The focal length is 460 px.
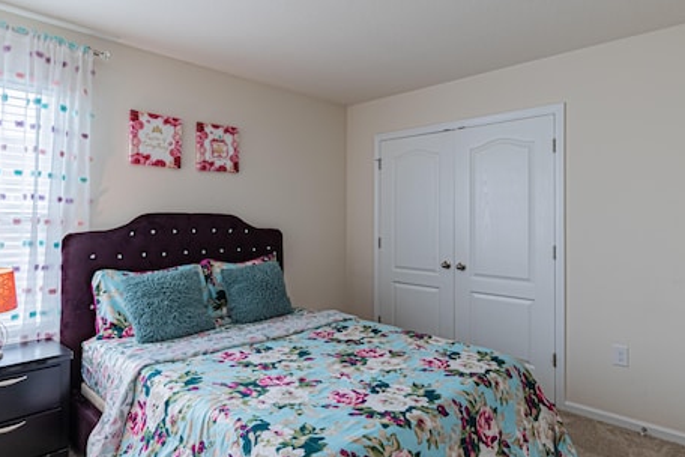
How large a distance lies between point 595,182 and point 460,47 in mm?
1257

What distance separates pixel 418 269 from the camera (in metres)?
4.08

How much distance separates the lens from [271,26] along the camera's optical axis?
2.68 meters

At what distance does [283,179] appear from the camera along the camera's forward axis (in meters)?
3.96

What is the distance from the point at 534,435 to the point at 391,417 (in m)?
0.89

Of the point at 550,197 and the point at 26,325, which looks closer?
the point at 26,325

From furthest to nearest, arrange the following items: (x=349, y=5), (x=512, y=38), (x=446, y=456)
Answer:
(x=512, y=38) > (x=349, y=5) > (x=446, y=456)

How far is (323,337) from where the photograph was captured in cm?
266

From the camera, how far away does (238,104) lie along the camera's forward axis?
11.8 ft

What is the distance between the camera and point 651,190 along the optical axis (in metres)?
2.92

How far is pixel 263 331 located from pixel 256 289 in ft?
1.33

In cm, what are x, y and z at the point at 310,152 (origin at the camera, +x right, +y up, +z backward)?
(-30, 70, -419)

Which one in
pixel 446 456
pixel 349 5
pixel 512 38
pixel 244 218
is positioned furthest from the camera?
pixel 244 218

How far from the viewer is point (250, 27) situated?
2.69m

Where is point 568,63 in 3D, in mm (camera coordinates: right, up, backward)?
(1533, 1125, -3196)

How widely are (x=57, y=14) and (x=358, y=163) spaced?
273 centimetres

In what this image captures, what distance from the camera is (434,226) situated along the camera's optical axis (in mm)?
3953

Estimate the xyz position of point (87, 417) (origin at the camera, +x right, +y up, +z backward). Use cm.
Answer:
(-133, -98, -237)

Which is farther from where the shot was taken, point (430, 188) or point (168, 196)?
point (430, 188)

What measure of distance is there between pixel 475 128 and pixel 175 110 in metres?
2.28

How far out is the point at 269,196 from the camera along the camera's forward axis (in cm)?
385

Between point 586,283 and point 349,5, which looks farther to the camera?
point 586,283

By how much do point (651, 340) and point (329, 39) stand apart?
271 cm
